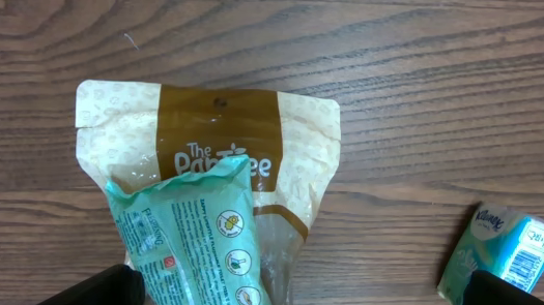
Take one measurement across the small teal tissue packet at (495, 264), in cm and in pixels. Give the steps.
Real size ≈ 5.2 cm
Edge pixels: (457, 244), (534, 285)
Size in the image = √((534 - 457)² + (285 - 244)²) = 87 px
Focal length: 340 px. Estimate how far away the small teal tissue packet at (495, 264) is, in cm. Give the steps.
Depth = focal length × real size / size in the image = 340 × 5.2 / 87 = 20.3 cm
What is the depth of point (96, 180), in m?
0.186
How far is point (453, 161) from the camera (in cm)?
23.8
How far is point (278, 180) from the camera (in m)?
0.194
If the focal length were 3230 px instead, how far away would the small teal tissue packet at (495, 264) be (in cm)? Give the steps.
Depth = focal length × real size / size in the image = 3230 × 5.2 / 87 = 193.1 cm
